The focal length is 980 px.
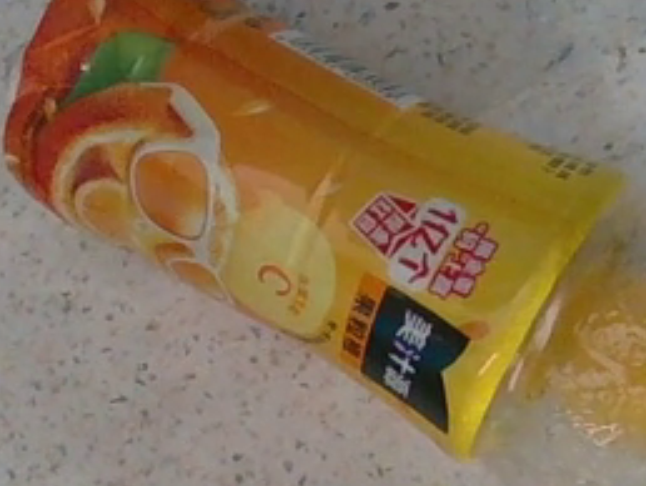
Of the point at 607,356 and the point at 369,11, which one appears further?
the point at 369,11

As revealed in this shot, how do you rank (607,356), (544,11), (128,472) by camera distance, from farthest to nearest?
(128,472) → (544,11) → (607,356)

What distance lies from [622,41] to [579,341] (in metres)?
0.09

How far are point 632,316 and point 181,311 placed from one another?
0.13 m

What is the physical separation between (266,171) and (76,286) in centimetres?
10.4

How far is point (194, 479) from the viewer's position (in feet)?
0.82

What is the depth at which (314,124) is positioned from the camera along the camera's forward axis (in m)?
0.19

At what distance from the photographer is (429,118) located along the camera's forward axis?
7.50 inches

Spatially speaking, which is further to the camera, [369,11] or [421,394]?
[369,11]

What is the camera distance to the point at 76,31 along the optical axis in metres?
0.21

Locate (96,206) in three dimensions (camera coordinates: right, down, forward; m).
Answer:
(-0.048, -0.007, 0.209)

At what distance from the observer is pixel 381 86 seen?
198mm

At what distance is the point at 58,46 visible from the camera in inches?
8.19

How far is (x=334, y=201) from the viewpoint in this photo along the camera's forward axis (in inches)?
7.19

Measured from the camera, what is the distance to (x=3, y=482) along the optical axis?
27.3 cm

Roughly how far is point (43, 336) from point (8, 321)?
0.01 meters

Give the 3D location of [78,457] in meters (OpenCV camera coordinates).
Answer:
(-0.067, 0.059, 0.265)

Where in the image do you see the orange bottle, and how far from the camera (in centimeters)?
[466, 336], 16.9 centimeters
